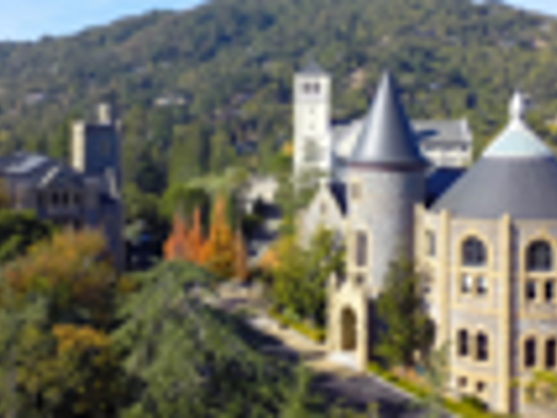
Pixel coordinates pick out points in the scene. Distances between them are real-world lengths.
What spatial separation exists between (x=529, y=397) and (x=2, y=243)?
83.4 feet

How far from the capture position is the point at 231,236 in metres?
59.2

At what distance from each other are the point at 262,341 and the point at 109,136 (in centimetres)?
2953

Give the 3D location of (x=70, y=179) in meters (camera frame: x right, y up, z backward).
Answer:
(-12.73, 1.80, -49.18)

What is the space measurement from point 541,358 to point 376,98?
13.6 meters

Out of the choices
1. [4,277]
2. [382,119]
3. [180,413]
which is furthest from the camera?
[382,119]

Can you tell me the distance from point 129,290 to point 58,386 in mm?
14632

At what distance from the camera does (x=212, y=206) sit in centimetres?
7031

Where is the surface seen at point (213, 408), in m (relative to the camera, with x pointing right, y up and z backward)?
(-1.91, -5.90, -23.75)

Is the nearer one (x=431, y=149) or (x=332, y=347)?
(x=332, y=347)

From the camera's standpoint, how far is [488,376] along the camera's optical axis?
33410mm

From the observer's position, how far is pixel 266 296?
51.3 metres

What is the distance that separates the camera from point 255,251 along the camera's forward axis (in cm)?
6875

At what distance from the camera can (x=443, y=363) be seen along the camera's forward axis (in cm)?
2328

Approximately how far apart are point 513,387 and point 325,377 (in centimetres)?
821

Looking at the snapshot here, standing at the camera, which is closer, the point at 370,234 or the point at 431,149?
the point at 370,234

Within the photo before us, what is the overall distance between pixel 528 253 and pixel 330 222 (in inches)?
534

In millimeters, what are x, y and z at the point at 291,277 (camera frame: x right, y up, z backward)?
(716, -3718, -43938)

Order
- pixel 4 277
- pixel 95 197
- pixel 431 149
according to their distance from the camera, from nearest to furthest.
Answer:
pixel 4 277, pixel 95 197, pixel 431 149

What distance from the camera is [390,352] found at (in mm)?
35377

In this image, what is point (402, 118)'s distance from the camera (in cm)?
3700

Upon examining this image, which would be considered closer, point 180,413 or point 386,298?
point 180,413

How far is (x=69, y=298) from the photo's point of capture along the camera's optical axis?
111ft
